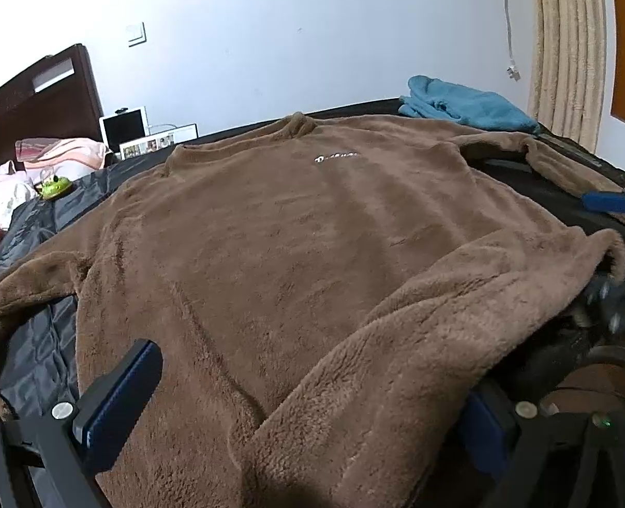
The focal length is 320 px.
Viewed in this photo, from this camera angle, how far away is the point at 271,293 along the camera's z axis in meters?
0.22

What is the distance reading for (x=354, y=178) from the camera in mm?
354

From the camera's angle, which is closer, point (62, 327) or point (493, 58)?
point (62, 327)

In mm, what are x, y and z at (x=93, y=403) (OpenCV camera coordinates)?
(-59, 41, 65)

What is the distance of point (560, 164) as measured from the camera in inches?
14.42

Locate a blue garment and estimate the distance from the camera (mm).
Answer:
(466,107), 513 mm

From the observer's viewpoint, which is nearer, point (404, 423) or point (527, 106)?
point (404, 423)

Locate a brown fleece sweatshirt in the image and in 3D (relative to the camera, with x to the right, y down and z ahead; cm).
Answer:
[300,259], at (-0.9, 0.5, 25.1)

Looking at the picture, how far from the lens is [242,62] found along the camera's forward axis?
40.19 inches

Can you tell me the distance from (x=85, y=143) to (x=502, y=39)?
5.870ft

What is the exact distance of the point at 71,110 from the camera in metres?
0.98

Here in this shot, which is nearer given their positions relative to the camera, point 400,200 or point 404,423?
point 404,423

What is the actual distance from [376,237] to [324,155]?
208mm

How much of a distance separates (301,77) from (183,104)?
482 millimetres

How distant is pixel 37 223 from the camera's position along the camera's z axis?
39.9cm

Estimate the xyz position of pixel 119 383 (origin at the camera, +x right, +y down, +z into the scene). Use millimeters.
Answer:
(-56, 39, 75)

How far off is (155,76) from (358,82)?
804 mm

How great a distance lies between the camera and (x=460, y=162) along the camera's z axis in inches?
14.04

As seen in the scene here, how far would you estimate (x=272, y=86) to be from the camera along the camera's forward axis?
108.9cm

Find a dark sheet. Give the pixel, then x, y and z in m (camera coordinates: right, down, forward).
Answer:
(42, 347), at (-0.237, 0.085, 0.195)
